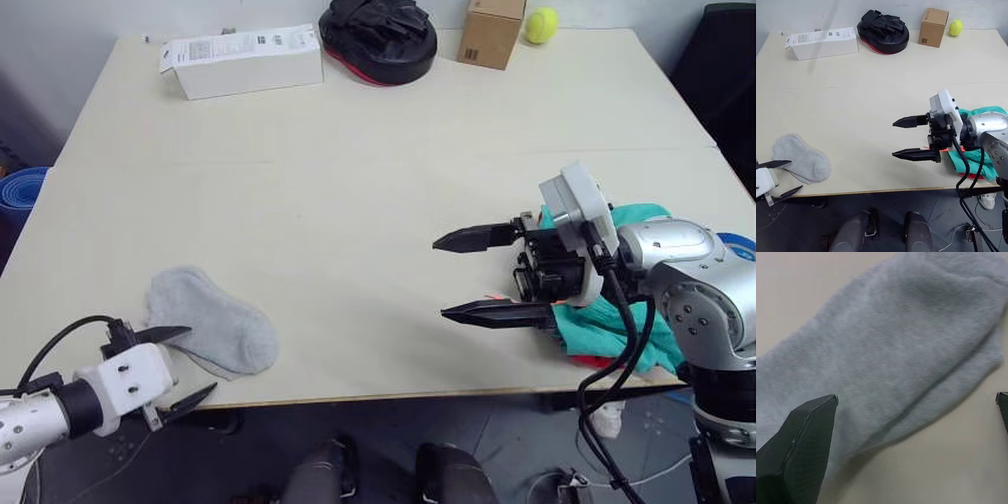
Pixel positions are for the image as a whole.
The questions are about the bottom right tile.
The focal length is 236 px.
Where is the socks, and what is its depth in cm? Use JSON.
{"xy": [873, 359], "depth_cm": 11.4}
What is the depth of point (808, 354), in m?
0.118
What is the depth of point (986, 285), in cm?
10.1
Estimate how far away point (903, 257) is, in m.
0.111
